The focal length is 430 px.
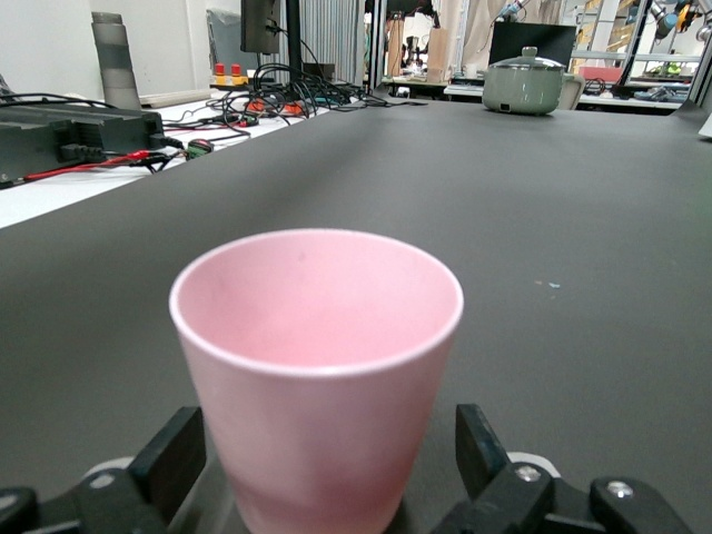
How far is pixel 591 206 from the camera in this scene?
477mm

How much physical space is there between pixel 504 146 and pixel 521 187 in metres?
0.309

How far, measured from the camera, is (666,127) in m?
1.222

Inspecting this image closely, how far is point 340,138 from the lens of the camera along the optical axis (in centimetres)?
81.2

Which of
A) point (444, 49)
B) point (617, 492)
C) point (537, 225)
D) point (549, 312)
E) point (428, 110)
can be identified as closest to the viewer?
point (617, 492)

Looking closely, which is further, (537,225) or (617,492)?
(537,225)

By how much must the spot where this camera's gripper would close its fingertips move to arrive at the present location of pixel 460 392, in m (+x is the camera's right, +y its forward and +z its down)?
(0.056, 0.034, -0.007)

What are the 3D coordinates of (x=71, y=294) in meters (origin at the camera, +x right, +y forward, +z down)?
(-0.176, 0.261, 0.014)

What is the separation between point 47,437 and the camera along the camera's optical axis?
6.47 inches

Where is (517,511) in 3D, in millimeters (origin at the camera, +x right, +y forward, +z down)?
(33, 90, 50)

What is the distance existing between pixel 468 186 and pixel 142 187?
14.92 inches

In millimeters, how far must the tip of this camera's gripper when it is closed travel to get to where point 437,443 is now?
42

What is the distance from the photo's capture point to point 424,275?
13.0cm

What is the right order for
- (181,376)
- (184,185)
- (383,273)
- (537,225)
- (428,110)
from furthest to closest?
(428,110) → (184,185) → (537,225) → (181,376) → (383,273)

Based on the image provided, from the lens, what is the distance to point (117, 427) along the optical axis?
0.170 metres

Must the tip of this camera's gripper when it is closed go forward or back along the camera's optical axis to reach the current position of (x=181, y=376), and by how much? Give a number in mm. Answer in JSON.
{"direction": "forward", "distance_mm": 35}

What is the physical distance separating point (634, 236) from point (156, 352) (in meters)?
0.407

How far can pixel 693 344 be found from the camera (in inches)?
9.49

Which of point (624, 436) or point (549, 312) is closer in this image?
point (624, 436)

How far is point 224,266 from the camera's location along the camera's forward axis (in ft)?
0.410

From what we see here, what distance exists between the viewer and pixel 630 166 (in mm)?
697

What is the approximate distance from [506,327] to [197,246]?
0.233 m

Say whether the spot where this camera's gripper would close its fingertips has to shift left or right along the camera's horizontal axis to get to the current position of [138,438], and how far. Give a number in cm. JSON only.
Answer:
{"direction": "left", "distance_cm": 7.5}

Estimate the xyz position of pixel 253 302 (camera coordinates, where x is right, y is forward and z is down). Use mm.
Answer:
(-34, 136, 10)

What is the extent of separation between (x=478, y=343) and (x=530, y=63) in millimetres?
1372

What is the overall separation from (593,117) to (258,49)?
108.0 cm
